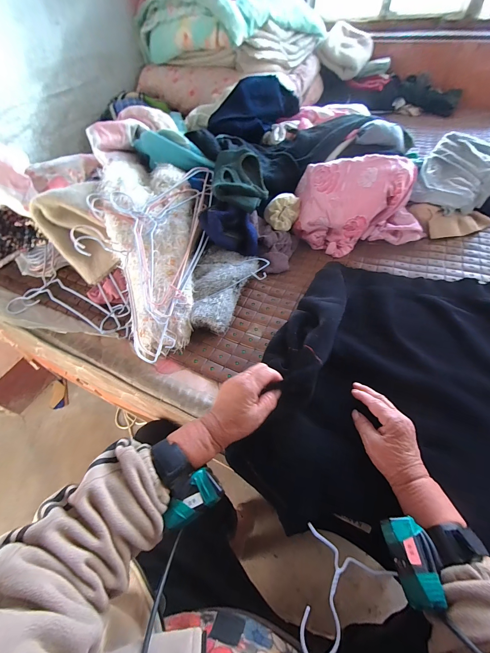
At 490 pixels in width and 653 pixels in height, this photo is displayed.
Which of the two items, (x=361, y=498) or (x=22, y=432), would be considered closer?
(x=361, y=498)

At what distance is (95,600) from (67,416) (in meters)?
1.063

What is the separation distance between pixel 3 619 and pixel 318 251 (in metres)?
0.789

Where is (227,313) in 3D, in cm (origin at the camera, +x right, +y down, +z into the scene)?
(-3.8, -2.8, 56.0)

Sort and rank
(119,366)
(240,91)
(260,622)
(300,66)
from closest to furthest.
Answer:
(260,622)
(119,366)
(240,91)
(300,66)

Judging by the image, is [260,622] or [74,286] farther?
[74,286]

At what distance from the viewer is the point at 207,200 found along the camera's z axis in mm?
663

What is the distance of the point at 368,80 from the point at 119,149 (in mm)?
1354

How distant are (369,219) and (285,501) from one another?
0.648 metres

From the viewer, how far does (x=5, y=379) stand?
3.347ft

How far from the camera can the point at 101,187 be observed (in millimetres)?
582

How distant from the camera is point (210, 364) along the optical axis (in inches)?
20.71

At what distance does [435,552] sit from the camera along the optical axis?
11.14 inches

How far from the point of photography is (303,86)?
1227 millimetres

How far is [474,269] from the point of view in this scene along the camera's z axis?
637mm

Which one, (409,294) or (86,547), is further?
(409,294)

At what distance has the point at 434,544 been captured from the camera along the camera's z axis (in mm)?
289

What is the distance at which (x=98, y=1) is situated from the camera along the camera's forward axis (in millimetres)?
883

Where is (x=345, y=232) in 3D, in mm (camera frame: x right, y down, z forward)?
(274, -254, 719)

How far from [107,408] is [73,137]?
1.059 meters

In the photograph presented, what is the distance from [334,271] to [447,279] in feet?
0.889

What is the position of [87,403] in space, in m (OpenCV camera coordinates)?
(-0.682, 0.336, 1.151)

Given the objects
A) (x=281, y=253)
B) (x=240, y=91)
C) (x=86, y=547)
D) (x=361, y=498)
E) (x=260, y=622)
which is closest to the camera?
(x=86, y=547)
